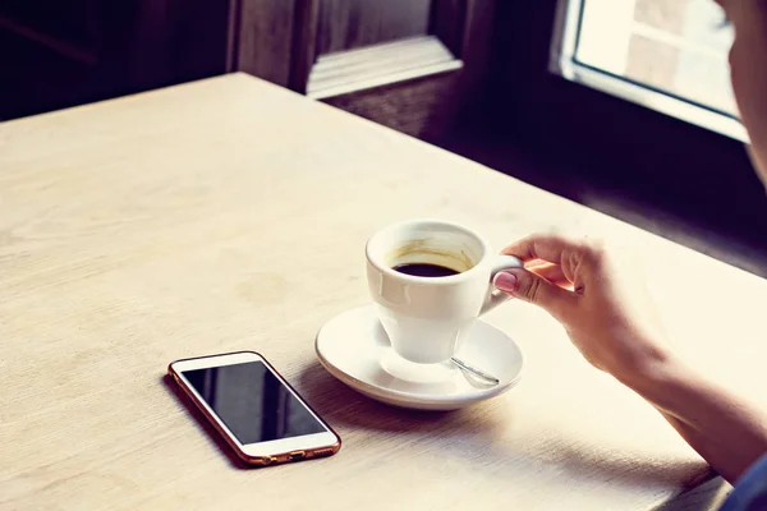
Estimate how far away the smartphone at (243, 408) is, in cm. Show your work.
Opposite edges: (168, 365), (340, 447)
Real span across the line of sight: about 12.9 cm
Span in pixels = sqrt((340 - 168)^2 + (447 - 365)^2) = 191 px
Focal length: about 1990 px
Depth = focal length * real span / span in pixels = 1990 * 12.9 / 191 = 134.4 cm
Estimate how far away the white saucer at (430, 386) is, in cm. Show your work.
Opposite edges: (314, 345), (521, 373)
Real span across the line of sight: about 14.7 cm
Span in pixels = sqrt((521 - 314)^2 + (373 - 345)^2) = 209 px
Depth = focal length * real span / span in pixels = 1990 * 14.7 / 209 = 140.0 cm
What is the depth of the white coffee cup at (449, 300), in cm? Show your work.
Opposite edges: (366, 266), (522, 266)
Real span across the line of sight: about 10.9 cm
Span in pixels = 522 - 366 = 156 px
Depth = focal length * real span / span in pixels = 1990 * 10.9 / 156 = 139.0 cm
